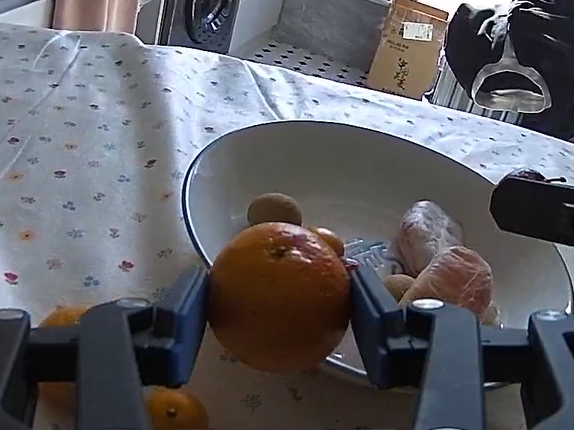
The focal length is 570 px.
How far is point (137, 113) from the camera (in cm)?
38.4
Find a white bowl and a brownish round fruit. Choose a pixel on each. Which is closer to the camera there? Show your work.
White bowl: at (353, 181), depth ≈ 34.6 cm
Brownish round fruit: at (277, 287), depth ≈ 12.8 cm
Depths: 12.8 < 34.6
Answer: brownish round fruit
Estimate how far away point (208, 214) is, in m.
0.266
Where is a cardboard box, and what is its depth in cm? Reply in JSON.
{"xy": [412, 33], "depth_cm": 241.9}
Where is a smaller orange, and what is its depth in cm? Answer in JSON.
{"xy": [175, 411], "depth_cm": 17.4}
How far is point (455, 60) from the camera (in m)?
1.232
